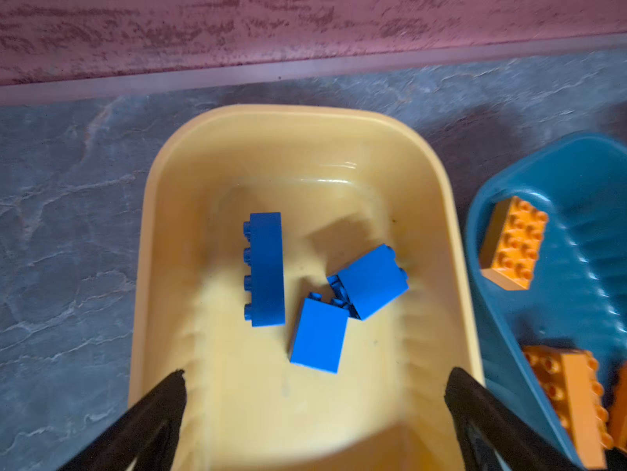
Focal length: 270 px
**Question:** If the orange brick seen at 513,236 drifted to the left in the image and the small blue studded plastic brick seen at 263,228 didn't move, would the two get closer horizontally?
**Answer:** yes

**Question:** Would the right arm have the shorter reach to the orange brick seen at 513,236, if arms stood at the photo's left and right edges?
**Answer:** yes

